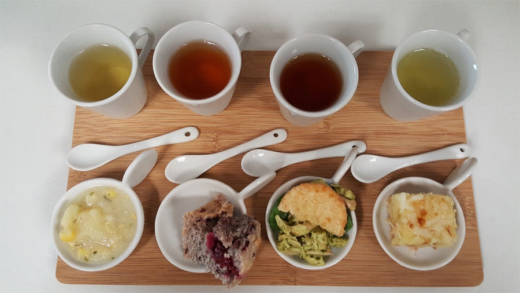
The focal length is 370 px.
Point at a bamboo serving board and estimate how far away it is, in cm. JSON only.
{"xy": [255, 123], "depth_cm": 36.9}
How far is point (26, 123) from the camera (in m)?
0.398
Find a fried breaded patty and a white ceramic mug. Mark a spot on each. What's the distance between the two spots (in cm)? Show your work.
Fried breaded patty: at (316, 207), depth ≈ 31.2 cm
White ceramic mug: at (95, 37), depth ≈ 33.6 cm
Offset across the image ≈ 25.0 cm
Depth offset = 33.6 - 31.2 = 2.4 cm
Distance = sqrt(offset across the image^2 + depth offset^2) = sqrt(25.0^2 + 2.4^2) = 25.1 cm
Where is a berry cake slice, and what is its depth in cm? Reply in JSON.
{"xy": [221, 240], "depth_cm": 30.7}
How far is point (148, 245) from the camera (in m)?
0.347
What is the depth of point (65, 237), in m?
0.316
